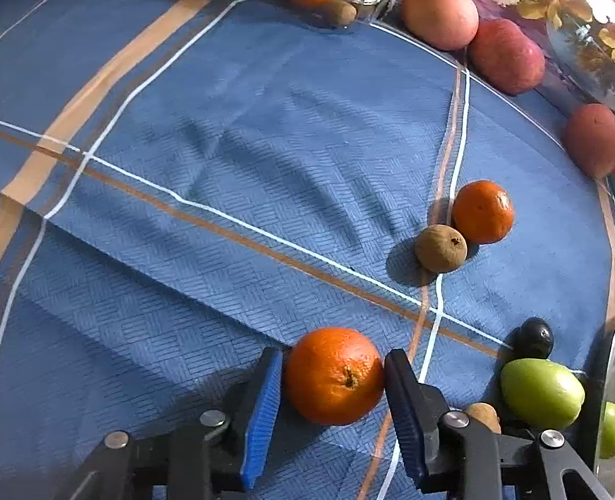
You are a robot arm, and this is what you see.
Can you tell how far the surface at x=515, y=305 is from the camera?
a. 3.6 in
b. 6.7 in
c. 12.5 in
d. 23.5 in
b
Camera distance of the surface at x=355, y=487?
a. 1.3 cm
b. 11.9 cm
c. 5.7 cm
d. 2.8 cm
b
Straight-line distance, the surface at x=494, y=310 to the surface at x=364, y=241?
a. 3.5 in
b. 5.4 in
a
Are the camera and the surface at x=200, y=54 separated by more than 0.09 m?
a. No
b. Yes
b
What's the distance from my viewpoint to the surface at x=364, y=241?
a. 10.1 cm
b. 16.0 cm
b
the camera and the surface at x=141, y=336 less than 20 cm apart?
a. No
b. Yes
b
